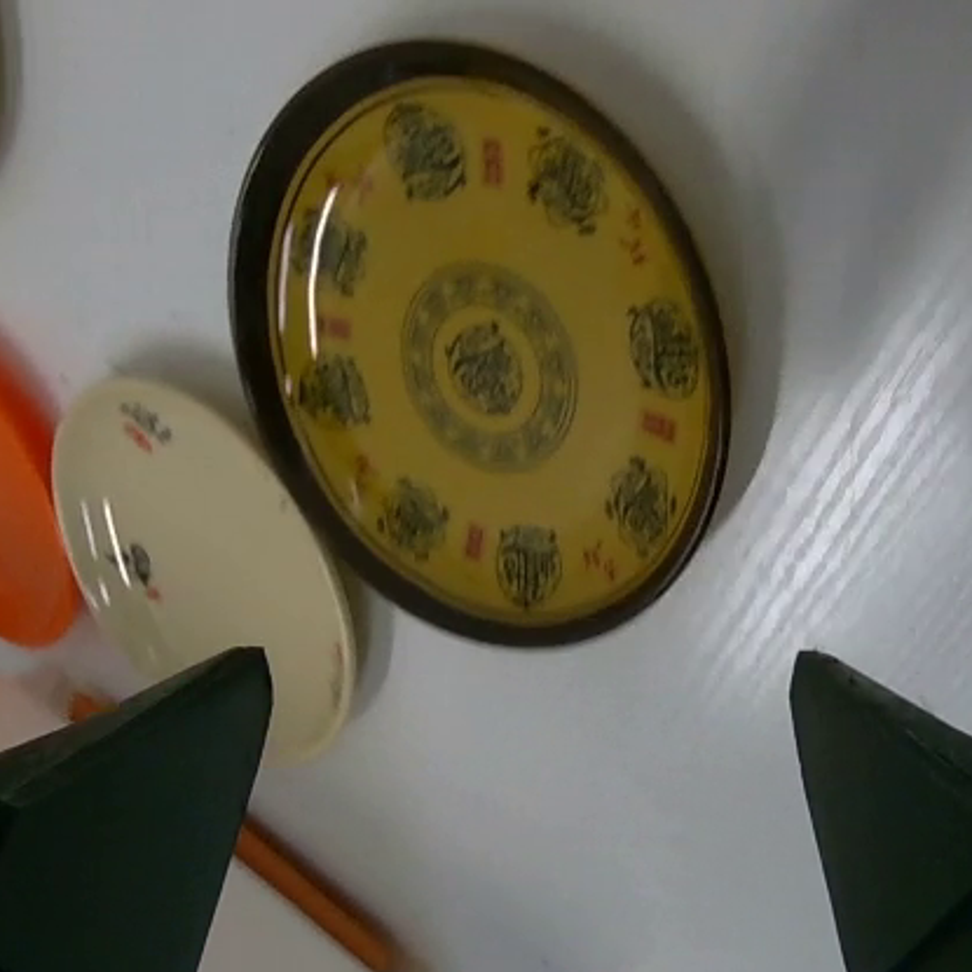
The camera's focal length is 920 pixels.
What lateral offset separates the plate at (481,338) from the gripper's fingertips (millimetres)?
Left 15 mm.
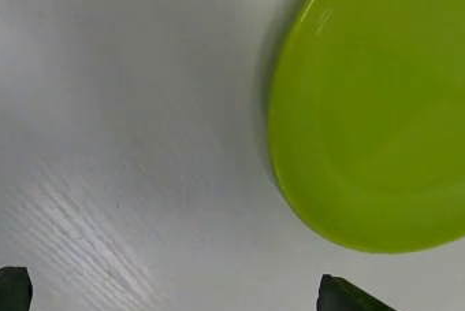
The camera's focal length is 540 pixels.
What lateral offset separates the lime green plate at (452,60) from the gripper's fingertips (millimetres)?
Right 111 mm.
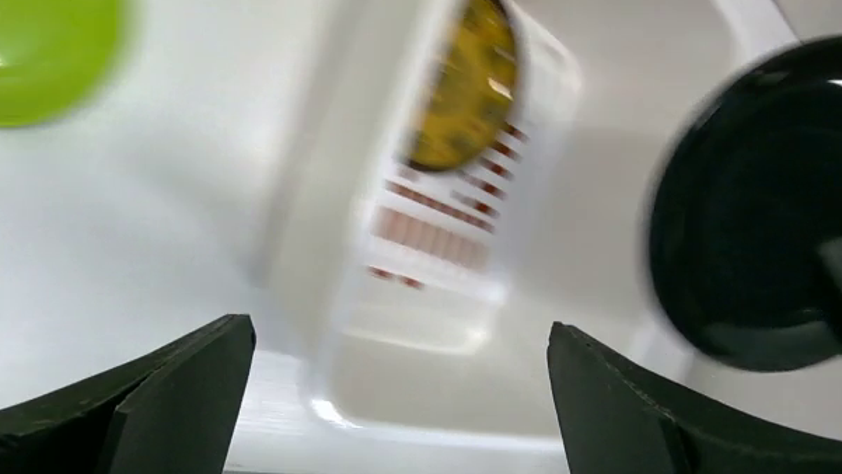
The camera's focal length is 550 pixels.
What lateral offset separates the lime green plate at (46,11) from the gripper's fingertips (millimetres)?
Left 204 mm.
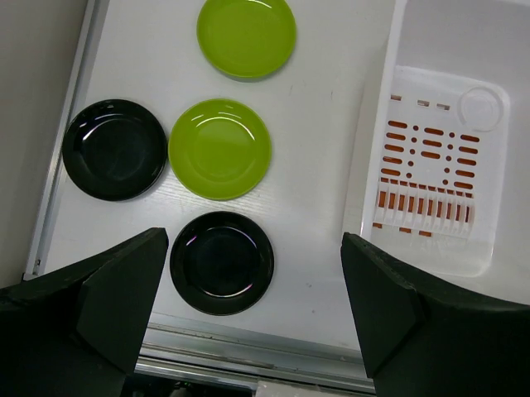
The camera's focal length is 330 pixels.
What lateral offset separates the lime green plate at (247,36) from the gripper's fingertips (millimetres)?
Left 26 mm.
